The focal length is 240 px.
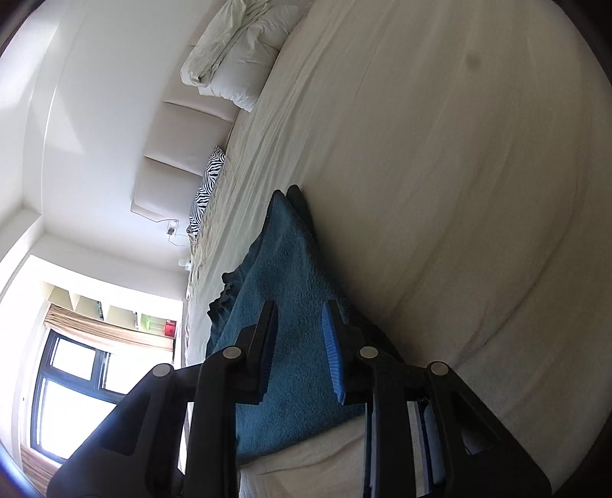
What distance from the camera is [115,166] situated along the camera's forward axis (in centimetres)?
150.2

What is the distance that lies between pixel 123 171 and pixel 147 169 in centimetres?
32.0

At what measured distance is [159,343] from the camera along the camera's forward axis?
230.8 centimetres

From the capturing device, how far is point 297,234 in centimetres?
22.7

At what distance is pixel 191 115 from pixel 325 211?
5.536 feet

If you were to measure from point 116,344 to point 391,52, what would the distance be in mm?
3181

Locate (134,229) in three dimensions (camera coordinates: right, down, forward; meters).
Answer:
(-1.635, -0.174, 1.914)

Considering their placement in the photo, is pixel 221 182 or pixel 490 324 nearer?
pixel 490 324

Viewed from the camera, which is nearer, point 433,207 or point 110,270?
point 433,207

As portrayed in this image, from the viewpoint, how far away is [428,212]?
12.2 centimetres

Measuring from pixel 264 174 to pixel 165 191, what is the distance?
5.259 feet

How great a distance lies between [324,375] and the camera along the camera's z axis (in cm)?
15.1

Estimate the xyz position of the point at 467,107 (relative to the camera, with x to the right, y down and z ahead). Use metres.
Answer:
(0.102, -0.086, 0.101)

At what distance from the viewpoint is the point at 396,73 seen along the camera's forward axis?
163 millimetres

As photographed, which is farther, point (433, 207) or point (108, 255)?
point (108, 255)

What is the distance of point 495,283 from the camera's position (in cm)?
7.9

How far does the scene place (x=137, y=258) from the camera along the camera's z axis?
2.103 metres
